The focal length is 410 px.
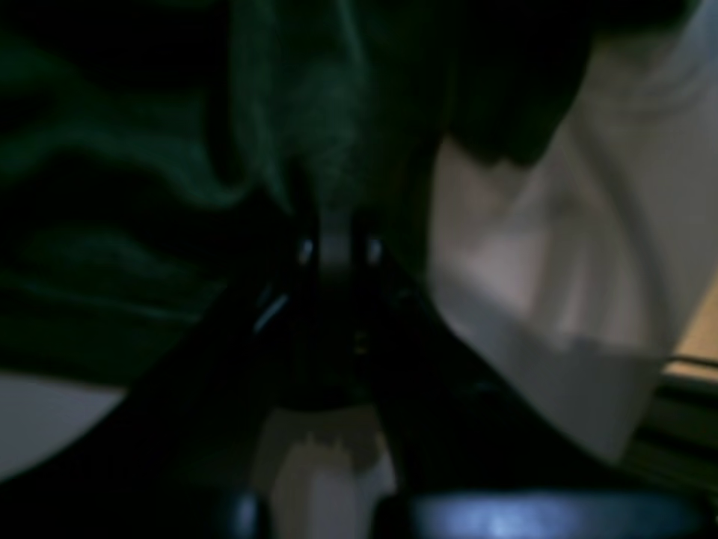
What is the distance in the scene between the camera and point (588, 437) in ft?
0.545

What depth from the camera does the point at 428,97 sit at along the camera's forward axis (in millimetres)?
134

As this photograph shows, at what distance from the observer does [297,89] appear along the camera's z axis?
0.388 ft

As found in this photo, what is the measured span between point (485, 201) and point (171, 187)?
0.104 metres

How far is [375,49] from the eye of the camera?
0.127 m

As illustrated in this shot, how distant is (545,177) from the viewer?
0.527ft

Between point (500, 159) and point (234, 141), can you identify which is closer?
point (234, 141)

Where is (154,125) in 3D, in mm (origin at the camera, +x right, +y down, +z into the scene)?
(-53, -37, 102)

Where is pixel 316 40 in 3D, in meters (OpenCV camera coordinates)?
(-0.013, -0.068, 0.120)

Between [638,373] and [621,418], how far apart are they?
2.0 cm

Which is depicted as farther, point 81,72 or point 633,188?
point 633,188

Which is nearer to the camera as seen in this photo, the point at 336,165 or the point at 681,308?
the point at 336,165

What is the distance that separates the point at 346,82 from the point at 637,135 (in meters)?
0.136

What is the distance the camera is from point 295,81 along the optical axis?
0.118 metres

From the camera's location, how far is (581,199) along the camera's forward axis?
0.550ft

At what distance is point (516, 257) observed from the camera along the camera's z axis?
0.154 metres

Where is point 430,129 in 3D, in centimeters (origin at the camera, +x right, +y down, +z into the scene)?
(2.3, -4.5, 13.4)

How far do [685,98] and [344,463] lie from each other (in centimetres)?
21.8

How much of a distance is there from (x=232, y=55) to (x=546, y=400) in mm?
158

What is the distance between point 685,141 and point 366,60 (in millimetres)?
162

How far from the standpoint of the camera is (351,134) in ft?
0.406
